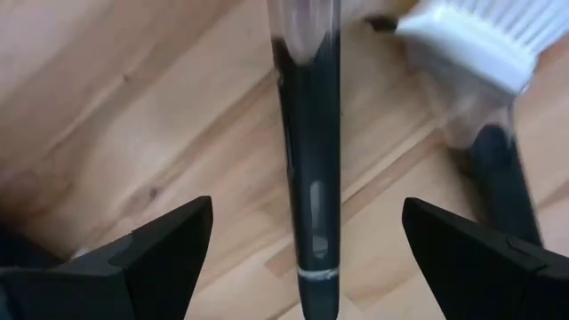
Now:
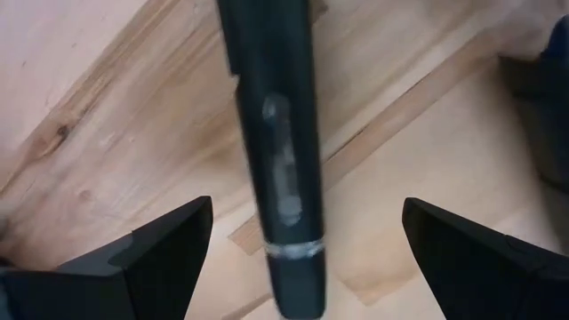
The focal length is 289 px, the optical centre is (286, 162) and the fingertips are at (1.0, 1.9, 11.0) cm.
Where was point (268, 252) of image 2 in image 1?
[300, 276]
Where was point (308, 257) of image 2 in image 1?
[331, 279]
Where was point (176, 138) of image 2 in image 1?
[235, 195]
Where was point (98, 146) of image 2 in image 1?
[176, 202]
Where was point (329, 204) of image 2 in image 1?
[343, 235]
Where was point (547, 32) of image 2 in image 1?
[475, 132]
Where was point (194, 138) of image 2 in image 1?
[247, 195]
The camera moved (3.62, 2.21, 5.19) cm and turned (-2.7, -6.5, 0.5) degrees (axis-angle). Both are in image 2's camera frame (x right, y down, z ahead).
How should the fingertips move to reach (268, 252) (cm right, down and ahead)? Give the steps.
Same point in image 1: (300, 276)
Lens distortion: small
Without the rotation = (300, 276) rotated by (2.7, 6.5, -0.5) degrees = (334, 262)
Disparity in x = 334 - 268 = 66 px
Pixels from centre = 334 - 286 = 48 px
Depth = (focal length · move right - pixels from centre · move ahead) / disparity = (289 · 3.62 - 48 · 5.19) / 66 = (1046.18 - 249.12) / 66 = 797.06 / 66 = 12.1 cm
Right of the camera = (x - centre x) · depth / focal length = (268 - 286) · 12.1 / 289 = -0.8 cm
Down from the camera = (y - centre y) · depth / focal length = (252 - 162) · 12.1 / 289 = 3.8 cm
From the fingertips = (right, down, depth) - fingertips = (-0.8, 3.8, 12.1) - (1.0, 1.9, 11.0) = (-1.8, 1.9, 1.1) cm
Between the fingers? no
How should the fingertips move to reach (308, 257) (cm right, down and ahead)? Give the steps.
Same point in image 1: (331, 279)
Lens distortion: small
Without the rotation = (331, 279) rotated by (2.7, 6.5, -0.5) degrees = (365, 266)
Disparity in x = 365 - 308 = 57 px
Pixels from centre = 365 - 286 = 79 px
Depth = (focal length · move right - pixels from centre · move ahead) / disparity = (289 · 3.62 - 79 · 5.19) / 57 = (1046.18 - 410.01) / 57 = 636.17 / 57 = 11.2 cm
Right of the camera = (x - centre x) · depth / focal length = (308 - 286) · 11.2 / 289 = 0.9 cm
Down from the camera = (y - centre y) · depth / focal length = (257 - 162) · 11.2 / 289 = 3.7 cm
From the fingertips = (right, down, depth) - fingertips = (0.9, 3.7, 11.2) - (1.0, 1.9, 11.0) = (-0.1, 1.8, 0.2) cm
Between the fingers? maybe
